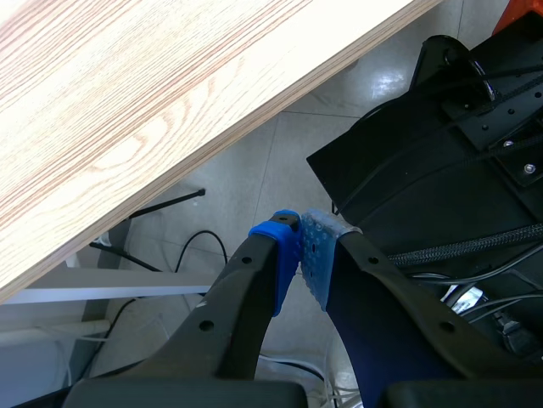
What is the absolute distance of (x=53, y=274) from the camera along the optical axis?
38.7 cm

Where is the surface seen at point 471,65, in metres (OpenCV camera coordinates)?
(0.207, -0.154, 0.347)

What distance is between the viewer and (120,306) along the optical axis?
3.401 ft

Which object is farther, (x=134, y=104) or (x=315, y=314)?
(x=315, y=314)

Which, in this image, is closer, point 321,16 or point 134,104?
point 321,16

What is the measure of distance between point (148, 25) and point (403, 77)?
87.2 centimetres

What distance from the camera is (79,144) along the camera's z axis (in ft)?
0.71

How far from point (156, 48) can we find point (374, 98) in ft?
2.75

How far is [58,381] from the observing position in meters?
0.93

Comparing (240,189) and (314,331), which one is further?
(240,189)

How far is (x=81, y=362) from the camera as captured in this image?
38.96 inches

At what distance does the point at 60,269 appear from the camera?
402 mm

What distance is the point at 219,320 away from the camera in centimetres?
6.6

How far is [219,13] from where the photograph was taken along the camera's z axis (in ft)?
0.67

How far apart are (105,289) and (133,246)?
661mm

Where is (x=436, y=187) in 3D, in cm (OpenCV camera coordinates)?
(17.7, -2.6, 36.3)

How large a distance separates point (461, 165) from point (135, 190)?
0.33 meters
